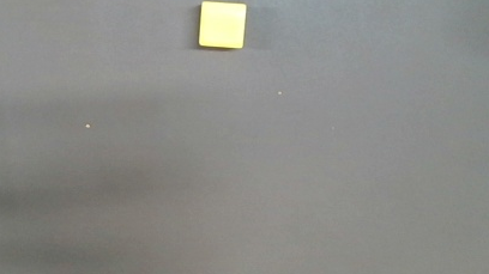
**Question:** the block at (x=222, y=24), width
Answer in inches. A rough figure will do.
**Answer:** Close to 2 inches.

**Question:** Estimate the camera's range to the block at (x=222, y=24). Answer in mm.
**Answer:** Somewhere near 524 millimetres.

